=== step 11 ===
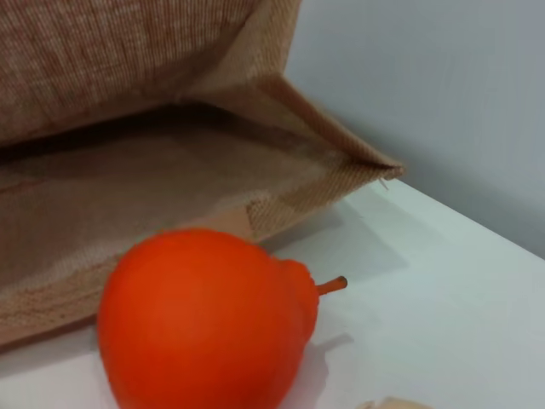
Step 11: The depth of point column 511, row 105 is 12.2 in.
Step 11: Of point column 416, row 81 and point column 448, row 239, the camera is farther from point column 416, row 81.
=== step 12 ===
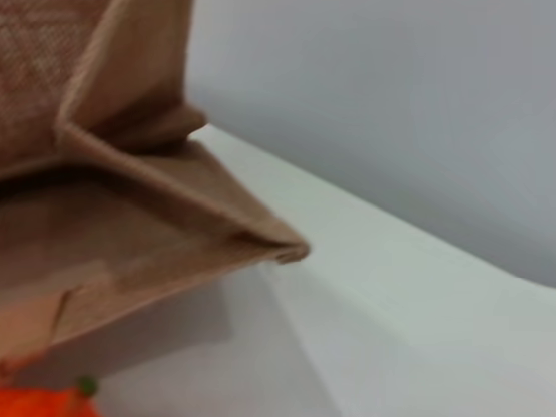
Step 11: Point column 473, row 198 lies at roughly 13.7 in from the camera.
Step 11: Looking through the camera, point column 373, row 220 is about 11.8 in away.
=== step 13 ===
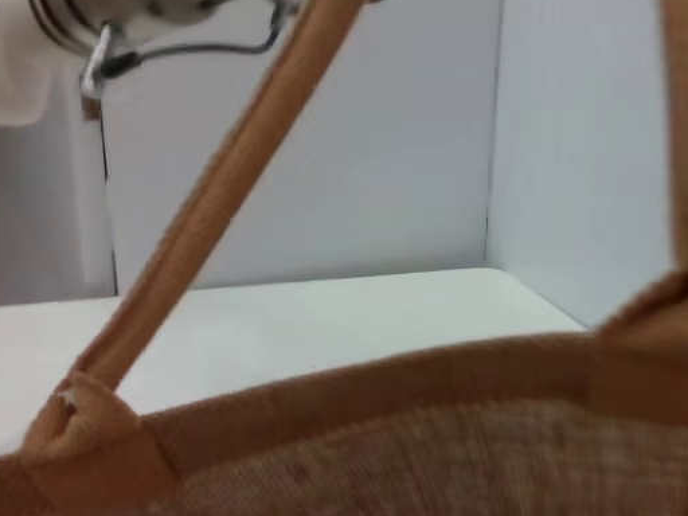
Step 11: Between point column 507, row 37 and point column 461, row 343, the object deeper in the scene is point column 507, row 37.
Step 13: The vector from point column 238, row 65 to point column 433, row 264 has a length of 11.0 in.
